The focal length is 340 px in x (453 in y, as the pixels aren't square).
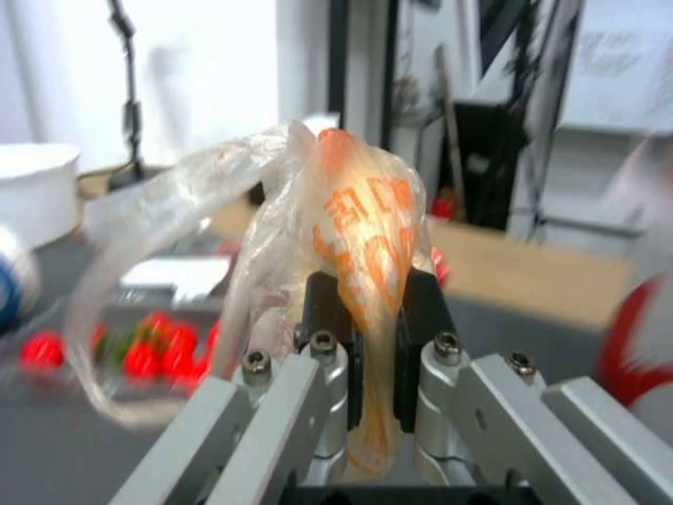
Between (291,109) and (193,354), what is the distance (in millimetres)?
599

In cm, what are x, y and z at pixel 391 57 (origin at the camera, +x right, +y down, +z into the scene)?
(20.2, -54.7, 123.7)

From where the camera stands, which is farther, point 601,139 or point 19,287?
point 601,139

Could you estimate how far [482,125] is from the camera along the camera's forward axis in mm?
2323

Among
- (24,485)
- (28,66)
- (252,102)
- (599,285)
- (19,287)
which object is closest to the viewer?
(24,485)

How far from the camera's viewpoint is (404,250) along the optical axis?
0.119 metres

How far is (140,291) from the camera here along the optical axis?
0.377 meters

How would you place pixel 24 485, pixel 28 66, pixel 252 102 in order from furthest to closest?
1. pixel 28 66
2. pixel 252 102
3. pixel 24 485

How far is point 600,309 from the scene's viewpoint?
41.6 cm

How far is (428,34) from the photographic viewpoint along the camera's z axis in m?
2.311

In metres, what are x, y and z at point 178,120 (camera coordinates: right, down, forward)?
(-0.405, -0.261, 0.869)

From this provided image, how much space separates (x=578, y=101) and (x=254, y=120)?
205.9cm

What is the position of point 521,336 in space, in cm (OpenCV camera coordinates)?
(19.8, 6.4, 36.3)

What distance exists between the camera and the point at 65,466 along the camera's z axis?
9.11 inches

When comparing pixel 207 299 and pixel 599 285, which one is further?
pixel 599 285

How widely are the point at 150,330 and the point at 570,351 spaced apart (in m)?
0.403

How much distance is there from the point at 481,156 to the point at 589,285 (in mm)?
2090

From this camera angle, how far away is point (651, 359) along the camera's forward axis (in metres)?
0.239

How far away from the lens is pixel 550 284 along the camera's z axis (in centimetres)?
46.7

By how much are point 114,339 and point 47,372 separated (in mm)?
49

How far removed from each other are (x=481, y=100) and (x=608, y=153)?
0.832 metres

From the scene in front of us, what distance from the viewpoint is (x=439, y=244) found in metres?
0.576

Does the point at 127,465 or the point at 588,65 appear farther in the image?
the point at 588,65
